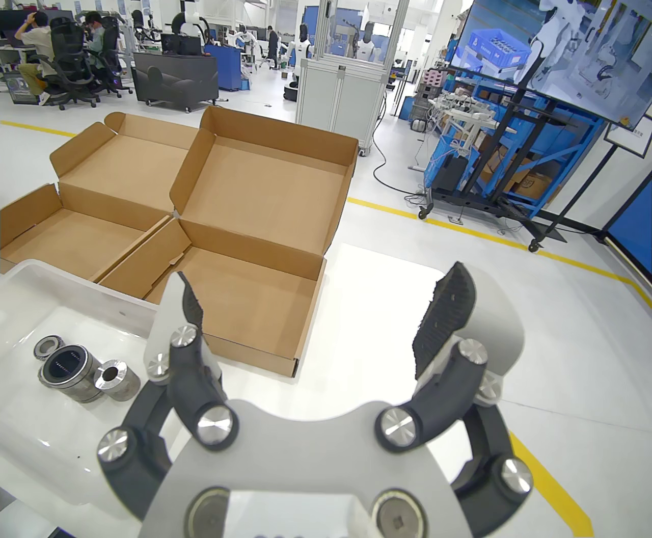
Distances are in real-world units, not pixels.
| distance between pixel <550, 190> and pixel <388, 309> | 2.868 m |
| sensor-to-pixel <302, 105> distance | 2.512 m |
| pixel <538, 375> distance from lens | 1.039 m |
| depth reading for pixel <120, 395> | 0.296 m |
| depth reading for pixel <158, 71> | 2.483 m |
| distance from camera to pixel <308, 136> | 0.481 m |
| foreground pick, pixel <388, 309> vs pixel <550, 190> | Pixel <388, 309> |
